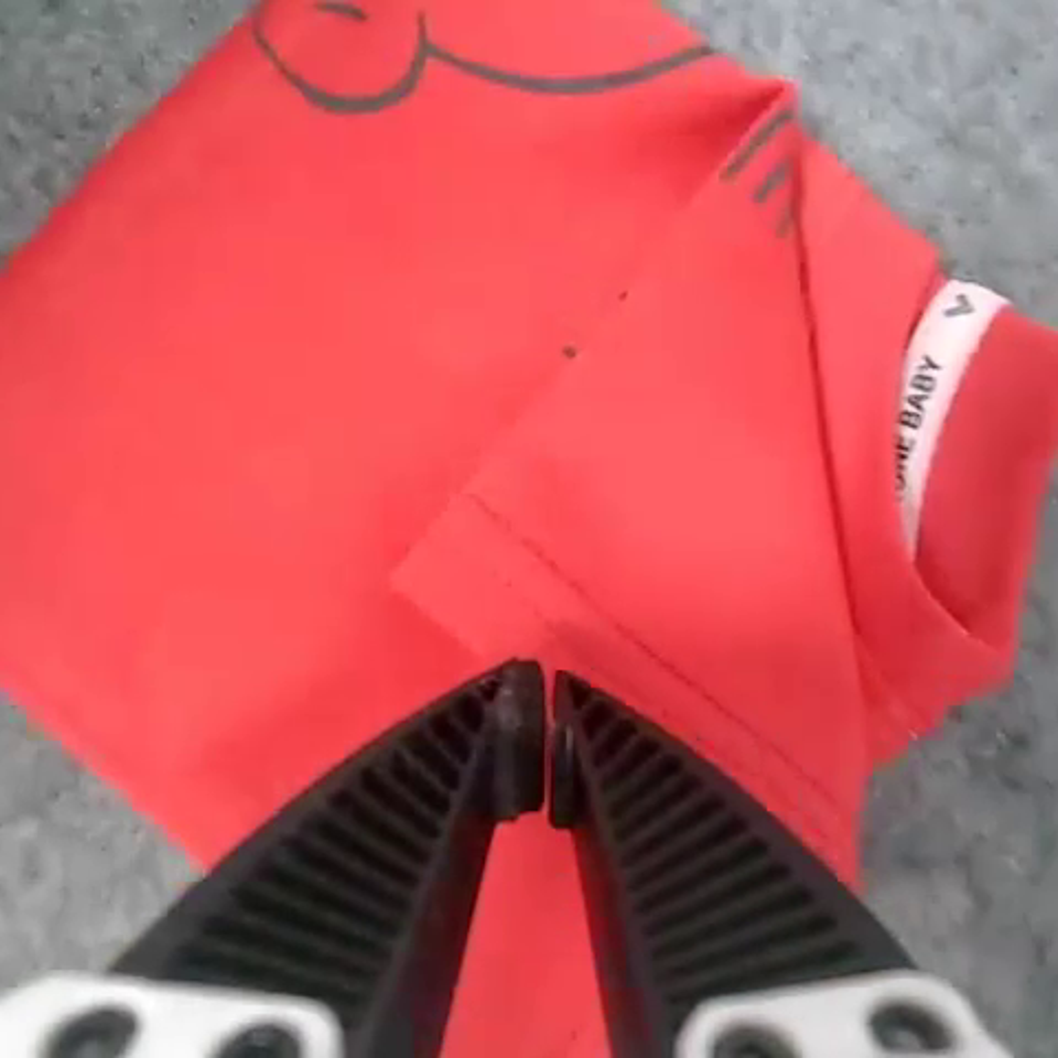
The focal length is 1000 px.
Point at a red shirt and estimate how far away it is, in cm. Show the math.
Location: (470, 336)
Edges: (185, 844), (806, 136)
Size in the image = sqrt((806 - 185)^2 + (844 - 136)^2) = 942 px
True size: about 16.2 cm
Depth = focal length * true size / size in the image = 1000 * 16.2 / 942 = 17.2 cm
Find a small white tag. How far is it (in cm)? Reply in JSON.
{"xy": [959, 314], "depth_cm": 18.3}
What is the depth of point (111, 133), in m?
0.18
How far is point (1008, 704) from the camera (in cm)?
19.1
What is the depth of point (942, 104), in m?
0.20
